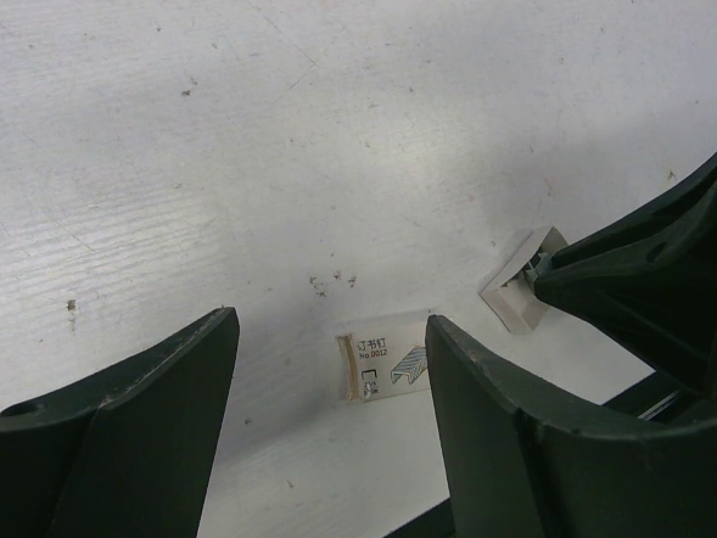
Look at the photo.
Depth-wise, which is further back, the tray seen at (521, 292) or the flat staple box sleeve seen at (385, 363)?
the tray
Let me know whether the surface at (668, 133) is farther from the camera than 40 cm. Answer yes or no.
no
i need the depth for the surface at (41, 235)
17.4 cm
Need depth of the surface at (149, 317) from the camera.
18.6 cm
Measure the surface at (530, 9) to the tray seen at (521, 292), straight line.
16.5 cm
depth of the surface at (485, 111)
25.6 cm
